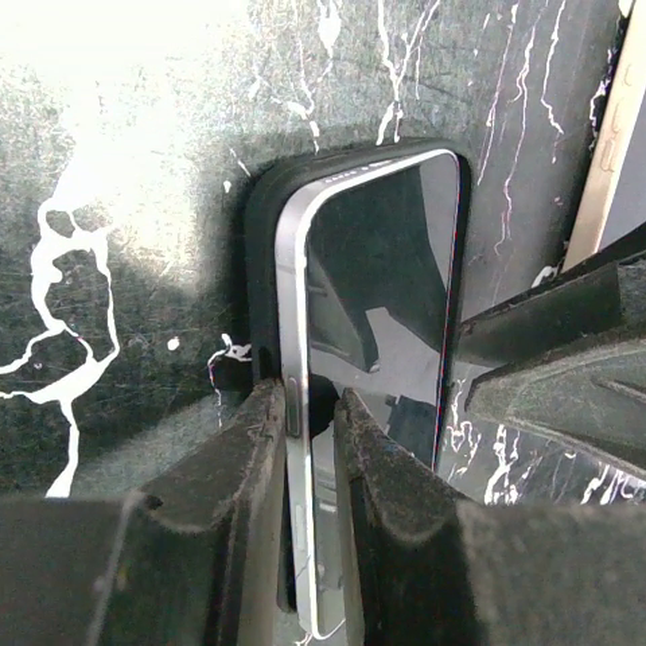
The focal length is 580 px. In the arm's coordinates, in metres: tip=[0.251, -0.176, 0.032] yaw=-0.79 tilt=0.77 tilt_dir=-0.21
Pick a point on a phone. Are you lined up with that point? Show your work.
Phone: pixel (354, 214)
Where the gripper would land if lowered straight down: (307, 397)
Error right in the picture ~ 0.017 m
Error up in the picture ~ 0.044 m
Picture right, in the arm's axes = (cos(yaw), sin(yaw)) = (cos(-0.79), sin(-0.79)) = (0.704, -0.710)
Picture up, in the arm's axes = (-sin(yaw), cos(yaw)) = (0.710, 0.704)
Move = error right * picture right + error up * picture up = 0.017 * (0.704, -0.710) + 0.044 * (0.710, 0.704) = (0.043, 0.019) m
Goal = tip + move = (0.251, -0.176) + (0.043, 0.019) = (0.294, -0.157) m
Length of the move = sqrt(0.043**2 + 0.019**2) = 0.047 m
Lined up (within 0.02 m)? 0.047 >= 0.02, so no
